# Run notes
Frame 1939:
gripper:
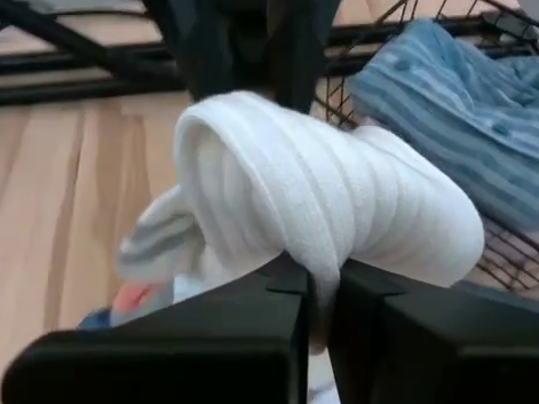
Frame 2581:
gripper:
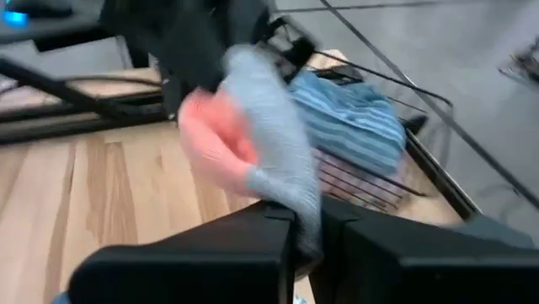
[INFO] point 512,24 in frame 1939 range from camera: 50.0 centimetres.
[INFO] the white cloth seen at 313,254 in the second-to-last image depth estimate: 9.0 centimetres.
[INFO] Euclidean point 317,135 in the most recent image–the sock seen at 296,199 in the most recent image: 30.0 centimetres.
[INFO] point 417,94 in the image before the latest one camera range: 30.4 centimetres.
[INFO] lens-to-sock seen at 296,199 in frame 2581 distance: 8.4 centimetres.
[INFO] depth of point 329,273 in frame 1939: 8.9 centimetres.
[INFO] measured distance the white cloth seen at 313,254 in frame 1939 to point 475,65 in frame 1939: 37.2 centimetres.
